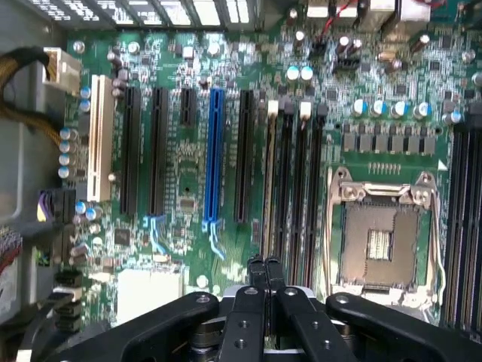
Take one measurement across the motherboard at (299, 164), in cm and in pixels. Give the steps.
Actual size ≈ 27.0 cm
Opposite edges: (62, 166), (450, 164)
Apparent size = √((450 - 62)² + (166 - 164)²) = 388 px
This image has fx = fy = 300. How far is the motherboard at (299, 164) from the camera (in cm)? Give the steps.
Distance from the camera = focal length · actual size / apparent size = 300 · 27.0 / 388 = 20.9 cm
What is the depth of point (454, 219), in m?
0.195
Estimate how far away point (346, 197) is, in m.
0.199
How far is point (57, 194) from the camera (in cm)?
20.0
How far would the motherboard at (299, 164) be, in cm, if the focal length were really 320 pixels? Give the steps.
Distance from the camera = focal length · actual size / apparent size = 320 · 27.0 / 388 = 22.3 cm
